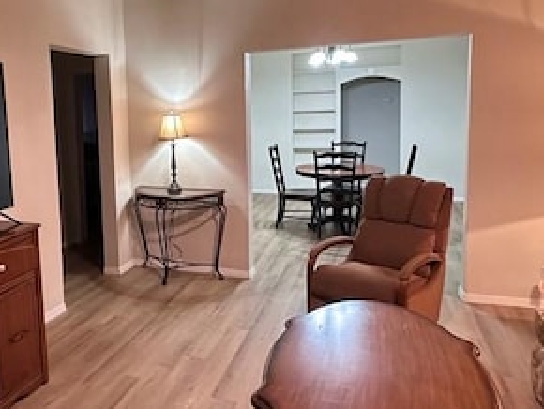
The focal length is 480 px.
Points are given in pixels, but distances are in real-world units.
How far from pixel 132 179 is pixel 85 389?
2.31 meters

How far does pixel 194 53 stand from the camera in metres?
4.21

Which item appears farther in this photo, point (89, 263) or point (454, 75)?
point (454, 75)

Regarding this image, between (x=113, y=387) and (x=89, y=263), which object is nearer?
(x=113, y=387)

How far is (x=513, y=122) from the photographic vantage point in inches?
153

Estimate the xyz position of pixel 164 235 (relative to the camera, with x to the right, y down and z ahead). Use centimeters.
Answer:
(-105, 28, 449)

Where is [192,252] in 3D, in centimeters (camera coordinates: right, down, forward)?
(-80, 44, 461)

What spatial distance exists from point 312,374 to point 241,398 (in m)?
0.99

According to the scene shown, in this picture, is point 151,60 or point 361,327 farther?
point 151,60

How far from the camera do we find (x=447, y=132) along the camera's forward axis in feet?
26.0

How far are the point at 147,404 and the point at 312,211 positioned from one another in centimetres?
428

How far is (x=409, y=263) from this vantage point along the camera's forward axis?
3.04 m

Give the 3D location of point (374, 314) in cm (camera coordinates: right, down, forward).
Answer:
(43, 49, 242)

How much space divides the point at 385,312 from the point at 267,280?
2.15 m

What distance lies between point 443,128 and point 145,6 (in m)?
5.26

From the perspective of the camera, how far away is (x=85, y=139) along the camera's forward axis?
5.07 metres

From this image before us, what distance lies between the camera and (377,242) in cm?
348

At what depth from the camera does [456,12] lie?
3.78 metres

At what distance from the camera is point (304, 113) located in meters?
8.20

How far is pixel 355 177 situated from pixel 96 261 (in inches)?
113

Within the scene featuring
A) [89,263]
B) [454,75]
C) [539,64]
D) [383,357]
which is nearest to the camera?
[383,357]

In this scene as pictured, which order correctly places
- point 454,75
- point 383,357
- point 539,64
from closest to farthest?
point 383,357, point 539,64, point 454,75

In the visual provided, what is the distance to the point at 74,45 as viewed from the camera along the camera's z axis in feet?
11.8
